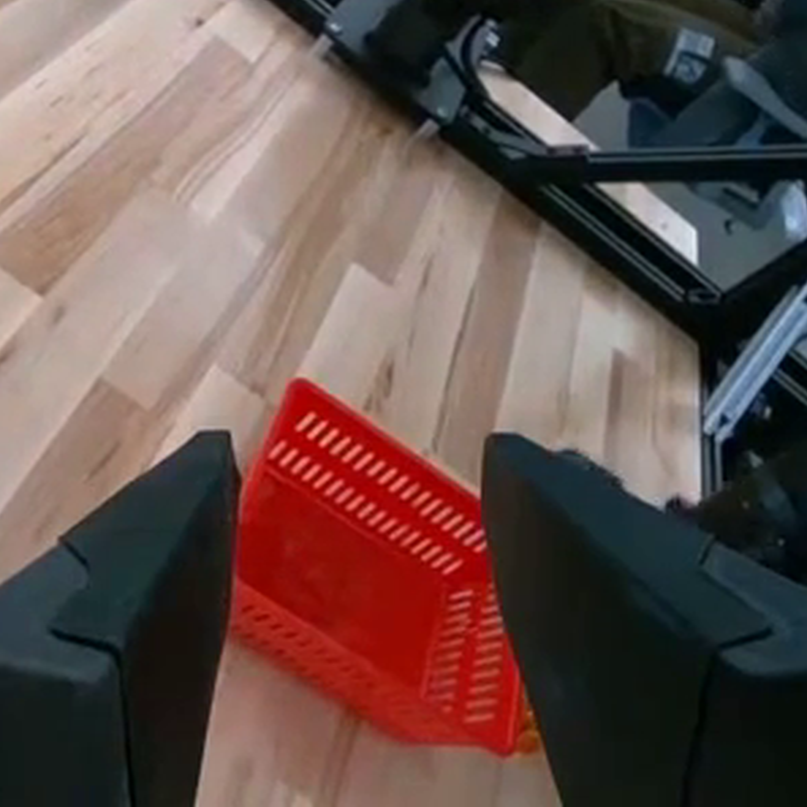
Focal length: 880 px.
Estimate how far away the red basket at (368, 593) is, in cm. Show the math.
Real size ≈ 11.6 cm
Edges: (329, 691), (459, 488)
Size in the image = √((459 - 329)² + (691 - 488)²) = 241 px
Distance from the camera = focal length × real size / size in the image = 880 × 11.6 / 241 = 42.4 cm
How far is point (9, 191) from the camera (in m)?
0.458
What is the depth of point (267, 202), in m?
0.563
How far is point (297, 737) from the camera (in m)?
0.377
